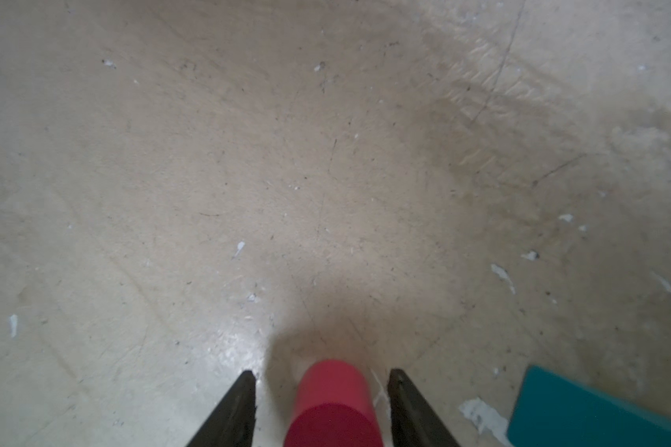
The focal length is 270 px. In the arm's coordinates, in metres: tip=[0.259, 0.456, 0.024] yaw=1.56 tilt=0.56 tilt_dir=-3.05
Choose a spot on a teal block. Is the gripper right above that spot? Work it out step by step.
Teal block: pixel (575, 429)
Where the gripper would land: (317, 387)
Offset right in the image ≈ 0.087 m
Offset up in the image ≈ -0.011 m
Image right, in the arm's axes = (cos(yaw), sin(yaw)) = (cos(1.56), sin(1.56)) = (0.011, 1.000)
Image up, in the arm's axes = (-sin(yaw), cos(yaw)) = (-1.000, 0.011)
Move = offset right · image right + offset up · image up = 0.087 · (0.011, 1.000) + (-0.011) · (-1.000, 0.011) = (0.012, 0.087) m
Goal = tip + move = (0.259, 0.456) + (0.012, 0.087) = (0.271, 0.543) m
Distance to move = √(0.012² + 0.087²) = 0.088 m
Lined up (within 0.02 m)? 0.088 ≥ 0.02, so no
